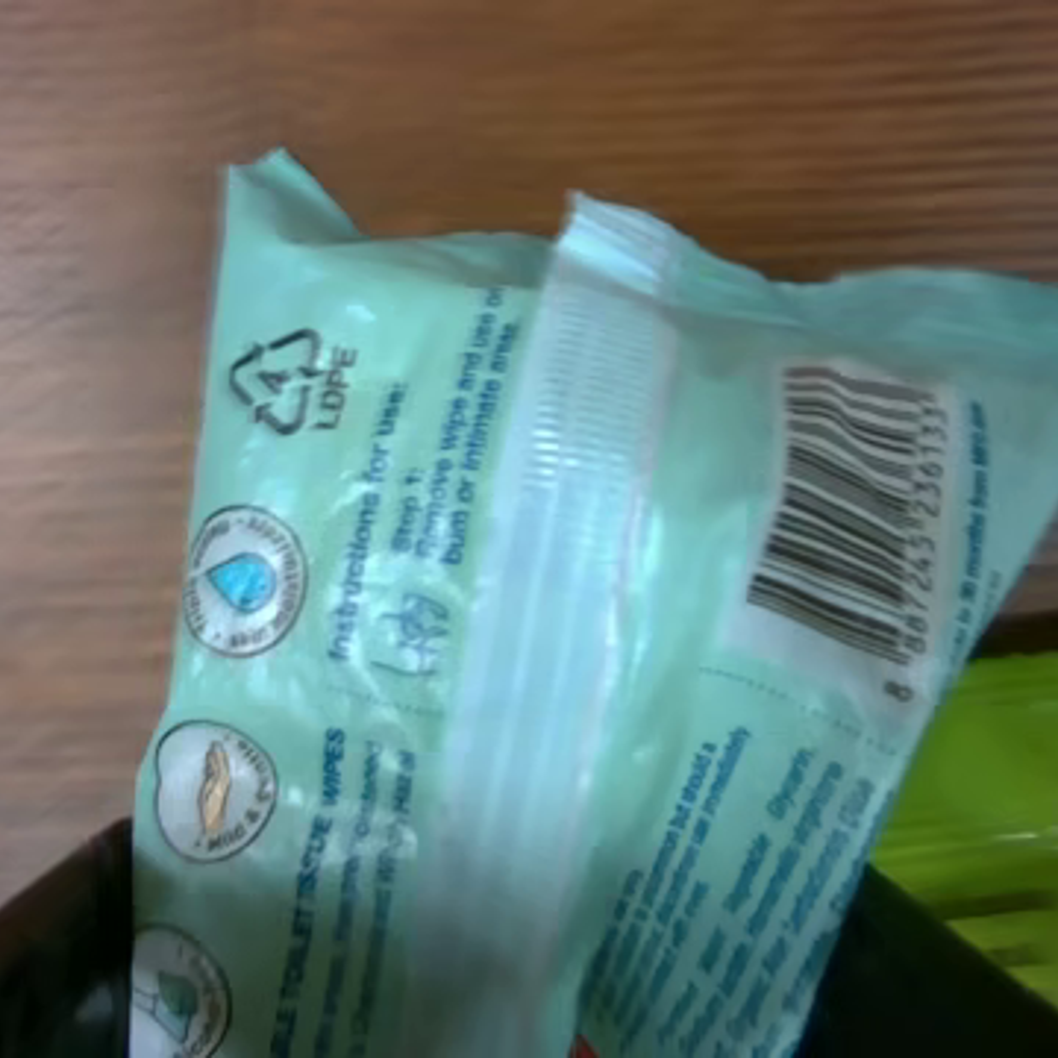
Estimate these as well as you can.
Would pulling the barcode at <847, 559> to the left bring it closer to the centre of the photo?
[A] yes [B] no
A
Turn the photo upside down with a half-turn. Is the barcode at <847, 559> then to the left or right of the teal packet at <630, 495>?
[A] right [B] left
B
